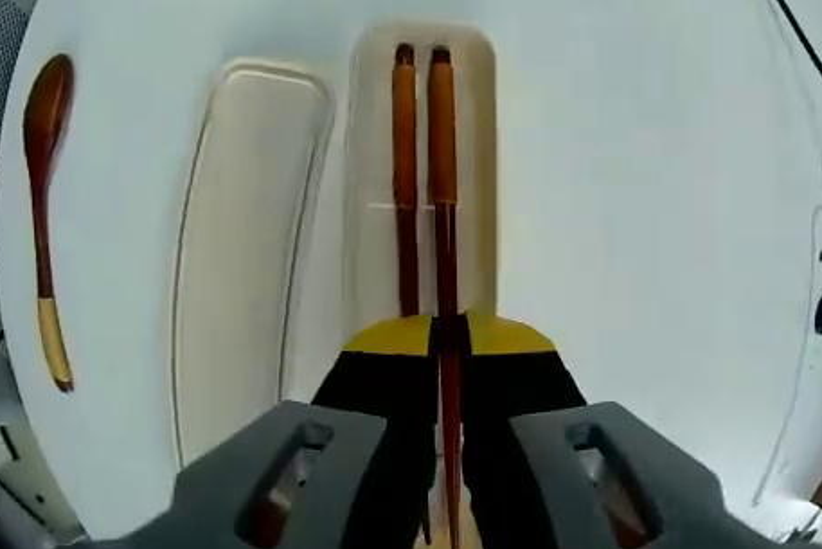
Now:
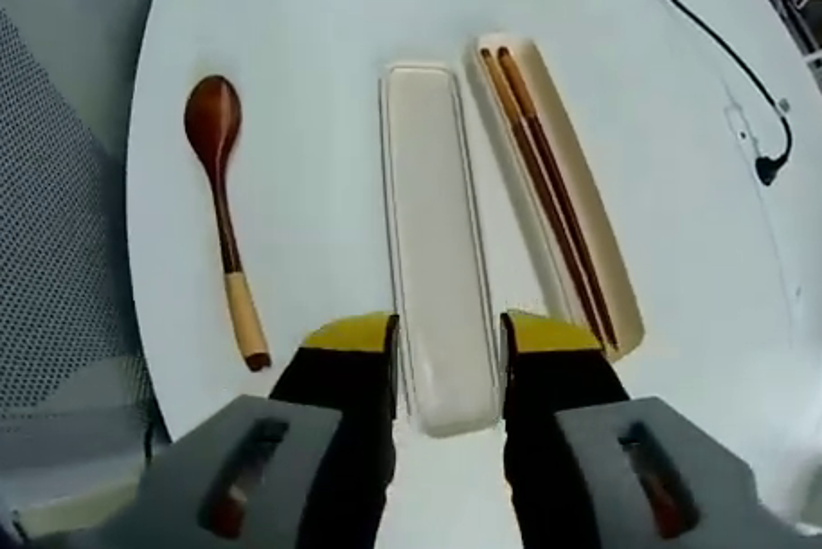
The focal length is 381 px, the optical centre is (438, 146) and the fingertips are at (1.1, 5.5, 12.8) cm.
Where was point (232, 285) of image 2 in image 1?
[43, 311]
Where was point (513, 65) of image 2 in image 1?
[449, 82]
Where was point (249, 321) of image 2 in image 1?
[55, 348]
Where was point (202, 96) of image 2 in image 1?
[41, 88]
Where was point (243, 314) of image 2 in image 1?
[51, 340]
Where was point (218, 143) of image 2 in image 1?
[43, 151]
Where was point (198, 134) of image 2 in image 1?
[30, 137]
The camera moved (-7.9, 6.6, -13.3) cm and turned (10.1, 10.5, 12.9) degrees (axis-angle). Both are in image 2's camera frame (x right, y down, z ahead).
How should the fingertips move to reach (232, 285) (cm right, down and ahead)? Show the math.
Match in image 1: (43, 311)
Lens distortion: too large to triangulate
Estimated depth ≈ 17.4 cm
Right of the camera ≈ -11.1 cm
Down from the camera ≈ 7.5 cm
Offset = (right, down, depth) - fingertips = (-11.1, 7.5, 17.4) - (1.1, 5.5, 12.8) = (-12.2, 2.0, 4.6) cm
Between the fingers? no
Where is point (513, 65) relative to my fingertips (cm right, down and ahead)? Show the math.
Match in image 1: (449, 82)
Lens distortion: small
With the camera's turn undone = (449, 82) rotated by (-10.1, -10.5, -12.9) degrees = (372, 156)
Parallax in x = 372 - 513 = -141 px
Pixels from centre = 372 - 438 = -66 px
Depth = (focal length × move right - pixels from centre × move ahead) / parallax = (381 × (-7.9) - (-66) × (-13.3)) / (-141) = (-3009.9 - 877.8) / (-141) = -3887.7 / (-141) = 27.6 cm
Right of the camera ≈ 5.6 cm
Down from the camera ≈ -6.1 cm
Offset = (right, down, depth) - fingertips = (5.6, -6.1, 27.6) - (1.1, 5.5, 12.8) = (4.5, -11.6, 14.8) cm
Between the fingers? no
